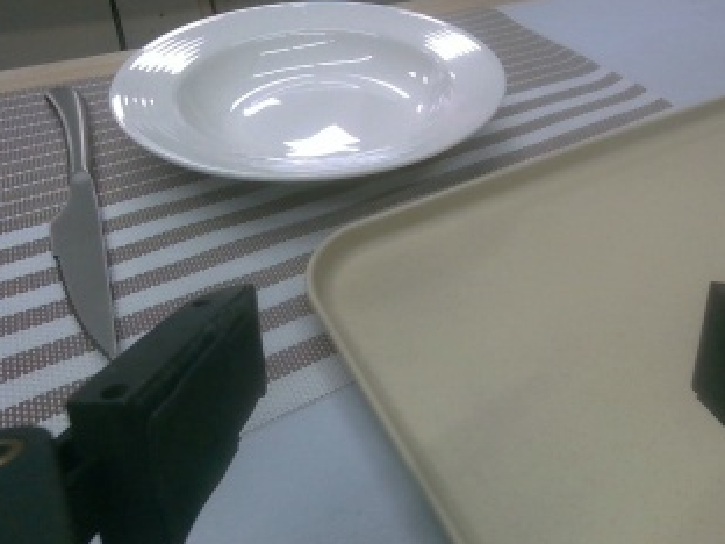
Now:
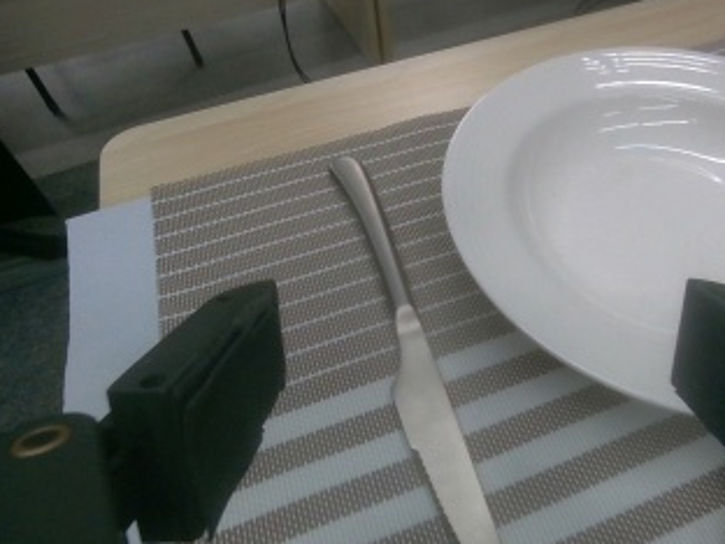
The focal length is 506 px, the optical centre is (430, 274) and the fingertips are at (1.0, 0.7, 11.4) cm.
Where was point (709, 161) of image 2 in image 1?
[340, 64]
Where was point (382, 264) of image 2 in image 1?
[74, 150]
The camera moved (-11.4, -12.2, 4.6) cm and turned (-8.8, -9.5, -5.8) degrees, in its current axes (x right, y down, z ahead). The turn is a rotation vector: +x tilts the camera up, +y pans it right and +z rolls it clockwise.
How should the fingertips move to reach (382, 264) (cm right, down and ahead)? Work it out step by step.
Match in image 1: (74, 150)
Lens distortion: small
Without the rotation = (74, 150) rotated by (8.8, 9.5, 5.8) degrees = (189, 49)
Parallax in y = 49 - 264 = -215 px
Pixels from centre = 49 - 274 = -225 px
Depth = (focal length × move down - pixels from centre × move ahead) / parallax = (506 × (-12.2) - (-225) × 4.6) / (-215) = (-6173.2 - (-1035)) / (-215) = -5138.2 / (-215) = 23.9 cm
Right of the camera = (x - centre x) × depth / focal length = (382 - 430) × 23.9 / 506 = -2.3 cm
Down from the camera = (y - centre y) × depth / focal length = (264 - 274) × 23.9 / 506 = -0.5 cm
From the fingertips = (right, down, depth) - fingertips = (-2.3, -0.5, 23.9) - (1.0, 0.7, 11.4) = (-3.3, -1.2, 12.5) cm
Between the fingers? no
